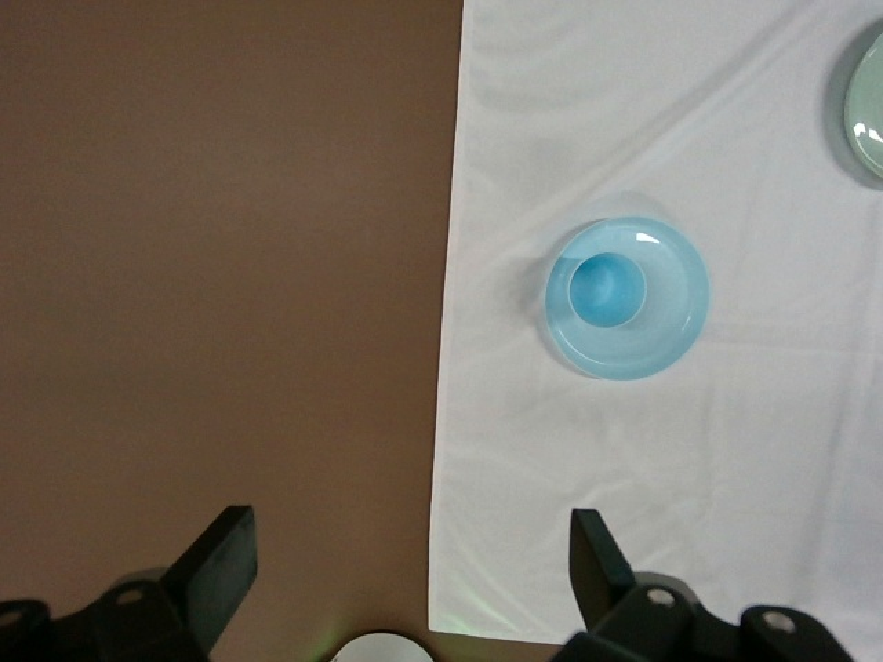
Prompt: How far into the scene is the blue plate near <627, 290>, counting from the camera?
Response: About 0.600 m

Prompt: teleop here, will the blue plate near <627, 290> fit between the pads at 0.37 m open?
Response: Yes

